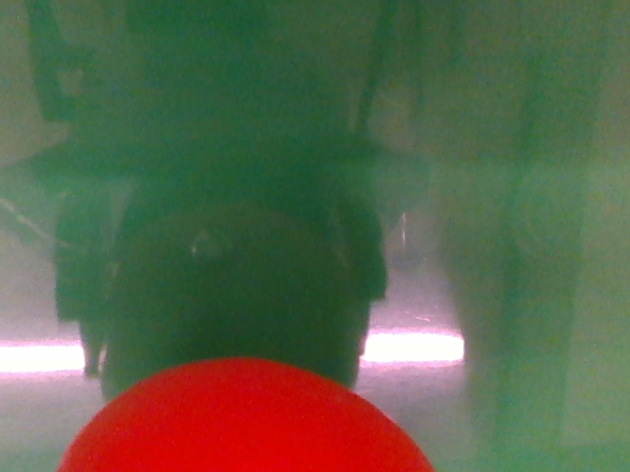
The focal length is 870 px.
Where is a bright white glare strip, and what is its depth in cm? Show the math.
Pixel: (388, 347)
Endpoints: (365, 347), (464, 347)
Size in the image = 464 - 365 = 99 px
Actual size ≈ 2.1 cm
Distance = focal length × actual size / size in the image = 870 × 2.1 / 99 = 18.5 cm
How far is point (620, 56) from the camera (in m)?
0.167
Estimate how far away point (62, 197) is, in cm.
17.0
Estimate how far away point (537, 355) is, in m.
0.187
